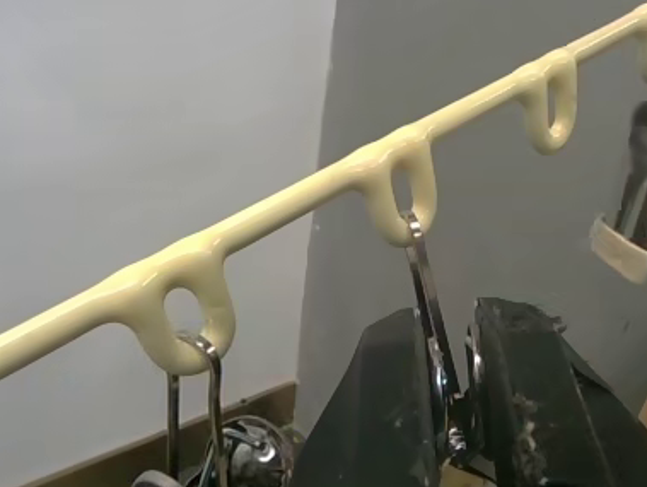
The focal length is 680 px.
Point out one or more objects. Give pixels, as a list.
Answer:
- clip (434, 380)

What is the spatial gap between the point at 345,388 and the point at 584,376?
0.094 ft

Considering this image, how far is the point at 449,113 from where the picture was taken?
11.5 cm

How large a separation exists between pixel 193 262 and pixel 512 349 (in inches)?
1.77

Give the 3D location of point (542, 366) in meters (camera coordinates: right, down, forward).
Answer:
(0.026, 0.015, 0.078)

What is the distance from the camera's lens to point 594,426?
0.068 metres

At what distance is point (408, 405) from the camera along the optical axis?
74 millimetres

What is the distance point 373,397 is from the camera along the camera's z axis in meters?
0.077

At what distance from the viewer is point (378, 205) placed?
0.104 metres

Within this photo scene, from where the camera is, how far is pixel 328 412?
0.077m

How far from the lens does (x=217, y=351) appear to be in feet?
0.334

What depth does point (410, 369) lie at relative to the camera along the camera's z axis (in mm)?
81

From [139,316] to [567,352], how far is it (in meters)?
0.056

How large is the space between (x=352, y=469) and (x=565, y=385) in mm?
27

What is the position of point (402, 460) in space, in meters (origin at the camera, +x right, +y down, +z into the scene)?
(0.008, 0.022, 0.067)
